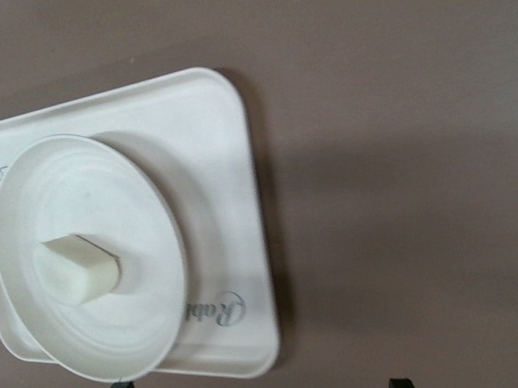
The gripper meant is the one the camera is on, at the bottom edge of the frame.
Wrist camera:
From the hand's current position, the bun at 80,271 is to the left.
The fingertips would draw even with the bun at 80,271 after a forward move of 0.159 metres.
